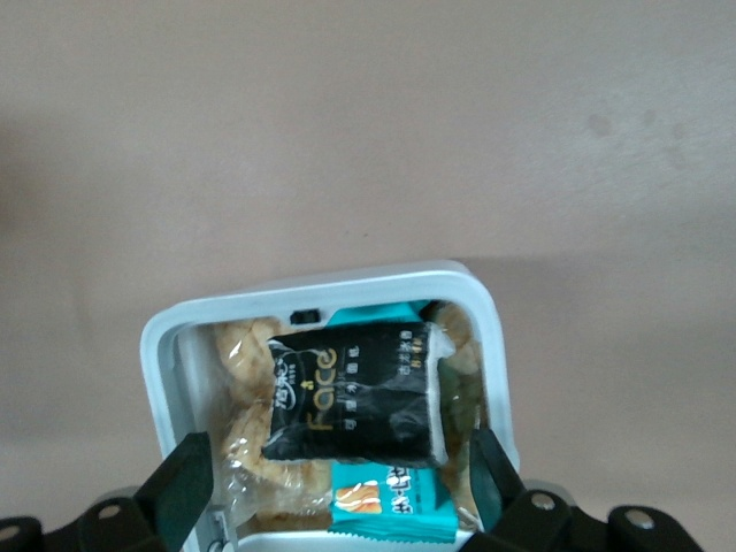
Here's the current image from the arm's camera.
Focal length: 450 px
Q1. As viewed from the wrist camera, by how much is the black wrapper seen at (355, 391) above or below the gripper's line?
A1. A correction of 1.6 cm up.

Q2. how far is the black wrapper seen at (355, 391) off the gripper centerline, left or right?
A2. 0.5 cm right, more or less.

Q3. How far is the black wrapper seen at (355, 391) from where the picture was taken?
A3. Estimated at 16.9 cm.

